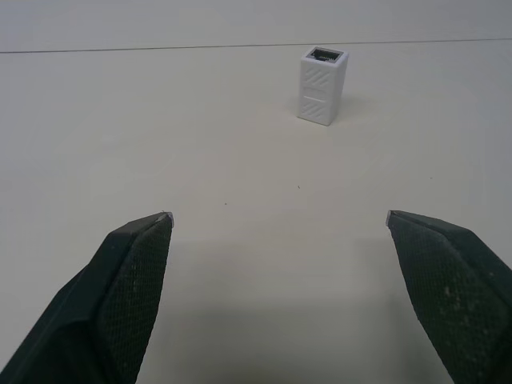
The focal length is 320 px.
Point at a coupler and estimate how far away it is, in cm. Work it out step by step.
Position in the image: (322, 85)
Edges: (313, 122), (326, 48)
Size in pixels = sqrt((326 - 313)^2 + (122 - 48)^2) = 75 px
Actual size ≈ 3.8 cm
Depth = focal length * actual size / size in pixels = 320 * 3.8 / 75 = 16.2 cm
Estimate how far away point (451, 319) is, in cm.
6.8
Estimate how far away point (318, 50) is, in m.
0.166
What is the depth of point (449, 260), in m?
0.070
